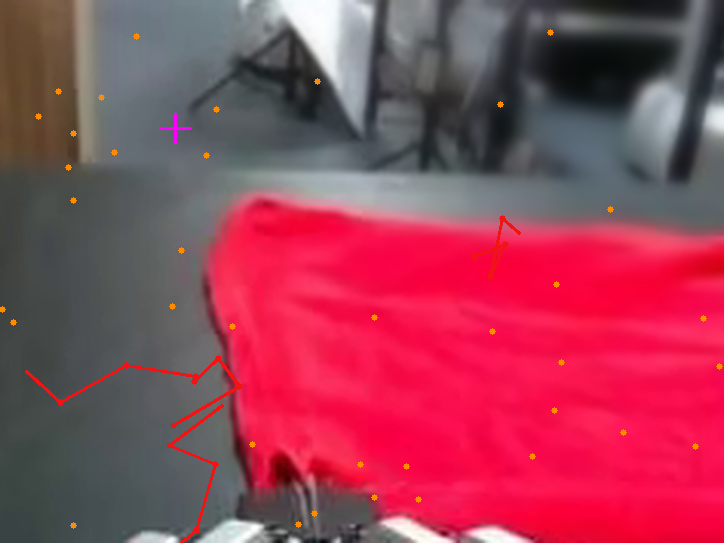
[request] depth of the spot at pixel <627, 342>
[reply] ~42.2 centimeters
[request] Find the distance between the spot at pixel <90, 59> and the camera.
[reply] ~94.1 centimeters
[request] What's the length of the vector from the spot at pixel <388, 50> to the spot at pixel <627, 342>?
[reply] ~321.2 centimeters
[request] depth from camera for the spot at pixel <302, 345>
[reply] ~39.0 centimeters
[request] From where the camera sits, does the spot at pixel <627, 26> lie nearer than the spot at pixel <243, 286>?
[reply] No
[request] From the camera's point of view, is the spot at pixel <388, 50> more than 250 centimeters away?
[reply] Yes
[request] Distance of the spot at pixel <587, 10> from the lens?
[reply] ~400.6 centimeters
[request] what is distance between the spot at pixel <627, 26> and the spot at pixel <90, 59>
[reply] ~330.6 centimeters
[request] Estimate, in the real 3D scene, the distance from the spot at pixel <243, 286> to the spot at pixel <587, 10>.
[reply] ~383.1 centimeters
